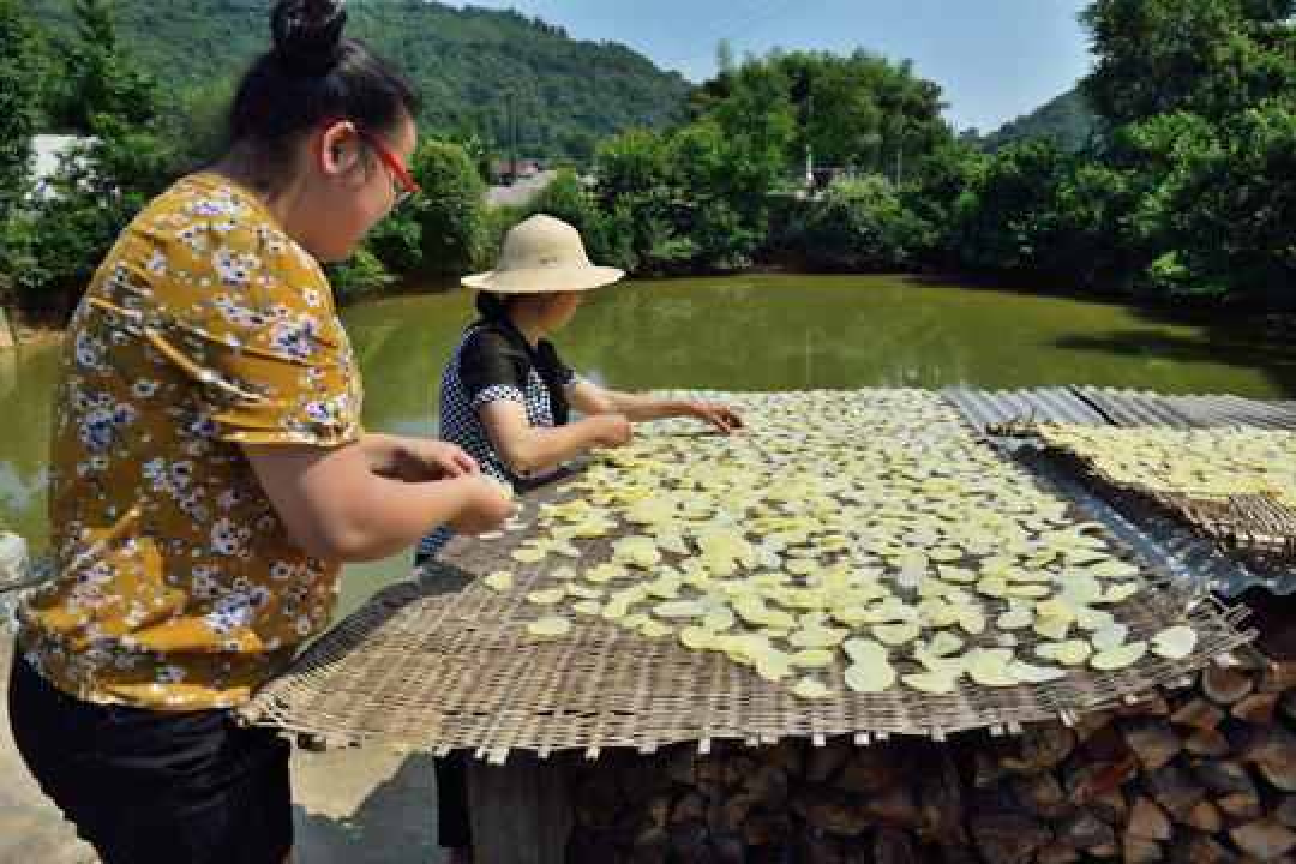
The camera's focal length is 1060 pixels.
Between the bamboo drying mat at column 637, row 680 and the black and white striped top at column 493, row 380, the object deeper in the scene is the black and white striped top.
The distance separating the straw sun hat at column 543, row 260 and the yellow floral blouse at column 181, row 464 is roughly 1.2 m.
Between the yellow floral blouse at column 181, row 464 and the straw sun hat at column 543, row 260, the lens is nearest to the yellow floral blouse.
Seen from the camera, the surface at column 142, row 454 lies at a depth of 1.2 m.
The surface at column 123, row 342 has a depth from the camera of 1.2 m.
